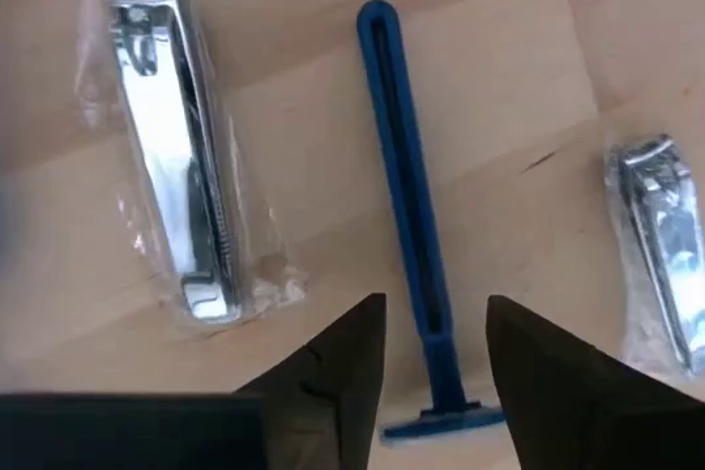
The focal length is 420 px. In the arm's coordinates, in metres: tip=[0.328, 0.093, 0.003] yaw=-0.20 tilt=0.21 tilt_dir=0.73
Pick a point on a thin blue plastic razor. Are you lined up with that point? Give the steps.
Thin blue plastic razor: at (411, 223)
Spot straight below the gripper: (440, 300)
Offset right in the image ≈ -0.008 m
Offset up in the image ≈ 0.021 m
Image right, in the arm's axes = (cos(yaw), sin(yaw)) = (cos(-0.20), sin(-0.20)) = (0.980, -0.199)
Image up, in the arm's axes = (-sin(yaw), cos(yaw)) = (0.199, 0.980)
Move = offset right * image right + offset up * image up = -0.008 * (0.980, -0.199) + 0.021 * (0.199, 0.980) = (-0.004, 0.022) m
Target = tip + move = (0.328, 0.093) + (-0.004, 0.022) = (0.324, 0.115) m
Distance to move = sqrt((-0.004)^2 + 0.022^2) = 0.022 m
Lined up (within 0.02 m)? 0.022 >= 0.02, so no
